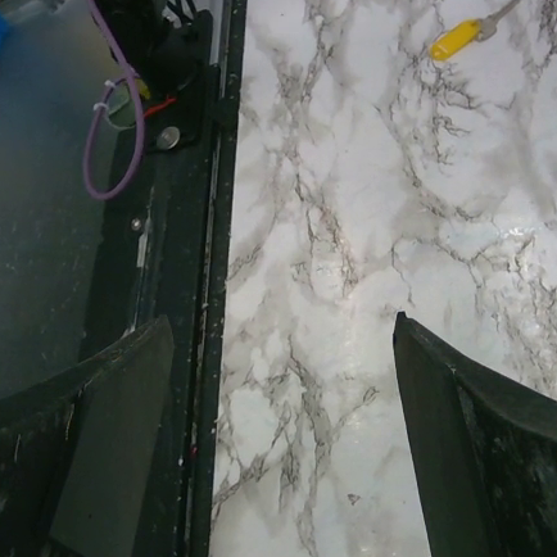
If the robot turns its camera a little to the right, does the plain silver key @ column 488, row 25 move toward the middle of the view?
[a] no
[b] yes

b

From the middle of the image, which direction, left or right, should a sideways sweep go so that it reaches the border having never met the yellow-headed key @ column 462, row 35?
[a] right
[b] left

b

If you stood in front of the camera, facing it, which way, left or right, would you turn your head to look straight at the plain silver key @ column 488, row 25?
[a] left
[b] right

a

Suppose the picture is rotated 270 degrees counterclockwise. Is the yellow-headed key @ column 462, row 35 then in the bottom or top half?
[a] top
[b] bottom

b

